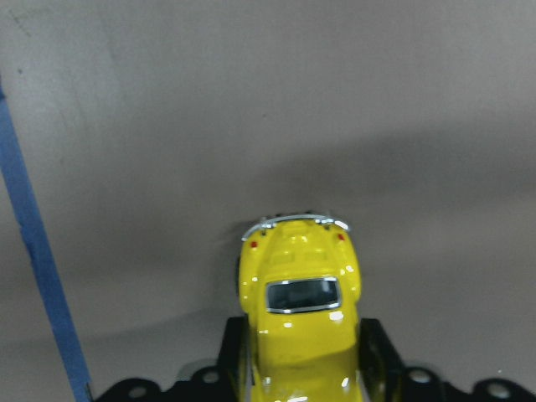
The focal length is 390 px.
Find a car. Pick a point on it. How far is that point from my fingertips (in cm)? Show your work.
Where the fingertips would meet: at (300, 341), depth ≈ 16.0 cm
Car: at (298, 267), depth ≈ 14.1 cm
Ahead = object depth − fingertip depth = 14.1 − 16.0 = -1.9 cm
Right of the fingertips ≈ -0.2 cm
Down from the fingertips ≈ -3.4 cm
Total distance = √(ahead² + right² + down²) = √((-1.9)² + (-0.2)² + (-3.4)²) = 3.9 cm
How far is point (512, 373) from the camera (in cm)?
18.3
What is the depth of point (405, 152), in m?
0.16
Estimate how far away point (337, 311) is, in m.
0.14
